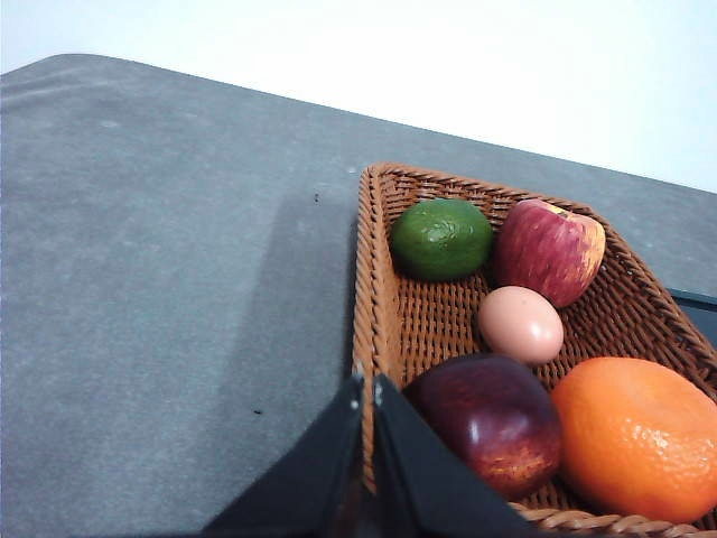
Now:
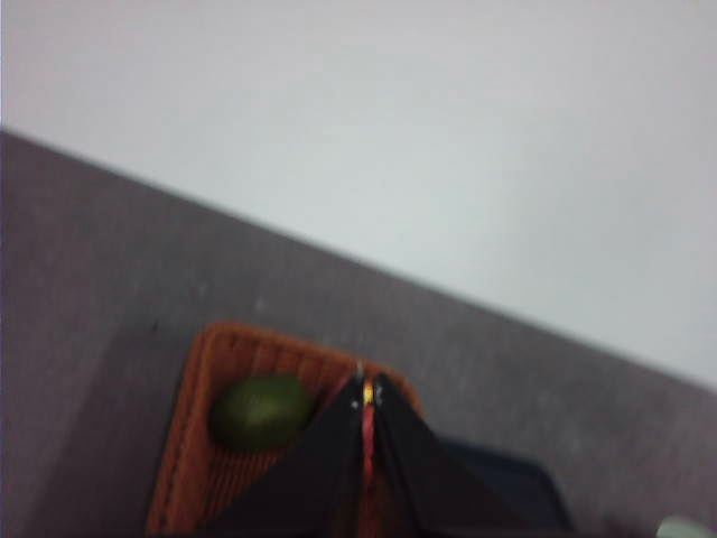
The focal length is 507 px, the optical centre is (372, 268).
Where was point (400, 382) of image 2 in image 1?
[586, 210]
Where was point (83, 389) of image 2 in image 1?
[264, 240]
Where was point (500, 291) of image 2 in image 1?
[671, 157]
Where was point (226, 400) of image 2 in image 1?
[405, 221]
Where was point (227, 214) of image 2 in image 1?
[360, 115]
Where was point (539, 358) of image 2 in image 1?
out of view
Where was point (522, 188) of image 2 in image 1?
[688, 19]
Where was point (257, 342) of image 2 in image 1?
[421, 178]
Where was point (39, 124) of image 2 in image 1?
[179, 54]
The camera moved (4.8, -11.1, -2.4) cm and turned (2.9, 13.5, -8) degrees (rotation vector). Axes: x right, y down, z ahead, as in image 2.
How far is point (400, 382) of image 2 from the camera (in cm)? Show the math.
Match in image 1: (586, 210)
Lens distortion: small
Without the rotation = (586, 210) rotated by (-2.9, -13.5, 8) degrees = (459, 259)
Shift in y = 259 - 382 = -123 px
Pixels from centre = 259 - 268 = -9 px
Depth = (focal length * move down - pixels from centre * move ahead) / shift = (507 * (-11.1) - (-9) * (-2.4)) / (-123) = (-5627.7 - 21.6) / (-123) = -5649.3 / (-123) = 45.9 cm
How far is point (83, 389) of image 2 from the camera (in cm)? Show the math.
Match in image 1: (264, 240)
Lens distortion: small
Without the rotation = (264, 240) rotated by (-2.9, -13.5, 8) degrees = (134, 240)
Shift in y = 240 - 389 = -149 px
Pixels from centre = 240 - 268 = -28 px
Depth = (focal length * move down - pixels from centre * move ahead) / shift = (507 * (-11.1) - (-28) * (-2.4)) / (-149) = (-5627.7 - 67.2) / (-149) = -5694.9 / (-149) = 38.2 cm
